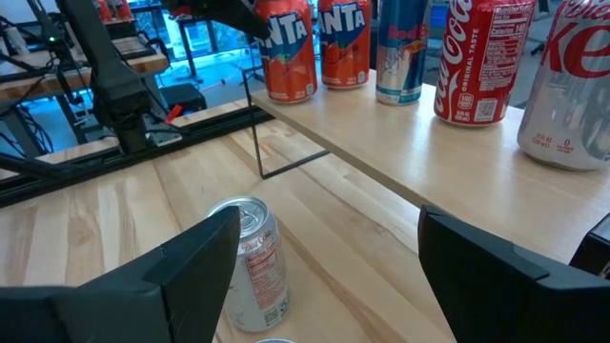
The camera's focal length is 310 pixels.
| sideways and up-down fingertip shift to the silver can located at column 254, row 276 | Left: 2 inches, down: 4 inches. |
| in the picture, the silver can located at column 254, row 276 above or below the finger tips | Below. |
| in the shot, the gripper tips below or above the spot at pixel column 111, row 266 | Above. |
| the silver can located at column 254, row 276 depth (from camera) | 10 inches. |
